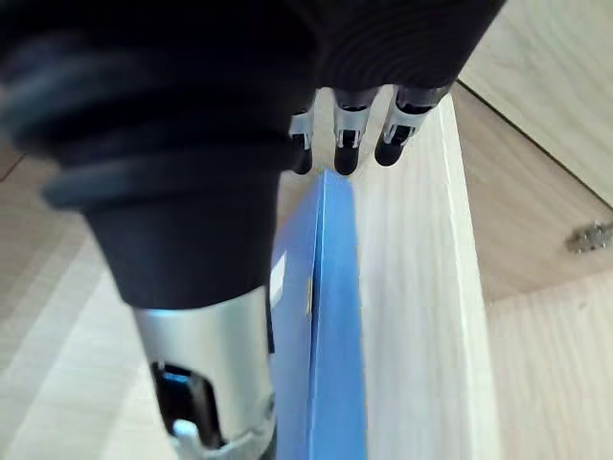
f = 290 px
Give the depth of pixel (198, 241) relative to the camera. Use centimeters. 5.4 cm from the camera.
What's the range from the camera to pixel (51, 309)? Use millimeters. Somewhere near 344 mm.
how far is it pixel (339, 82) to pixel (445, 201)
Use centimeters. Roughly 16.6 cm in a straight line.
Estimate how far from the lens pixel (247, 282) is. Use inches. About 2.5 in from the camera.
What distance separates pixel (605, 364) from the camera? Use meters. That's 0.370 m.
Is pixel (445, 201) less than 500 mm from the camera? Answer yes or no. Yes
